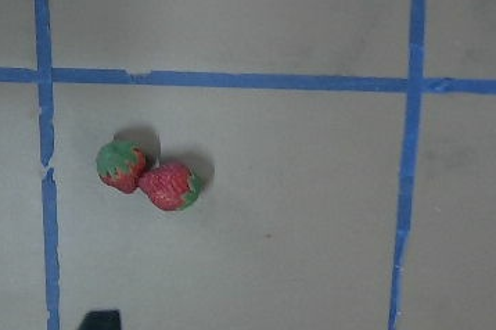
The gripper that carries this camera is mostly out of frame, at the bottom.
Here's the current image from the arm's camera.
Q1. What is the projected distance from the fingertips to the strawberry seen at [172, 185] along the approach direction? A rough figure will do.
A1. I'd say 24 cm.

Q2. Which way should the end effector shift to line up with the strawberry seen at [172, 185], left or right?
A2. Hmm, left.

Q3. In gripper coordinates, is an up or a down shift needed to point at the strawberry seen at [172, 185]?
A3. It's down.

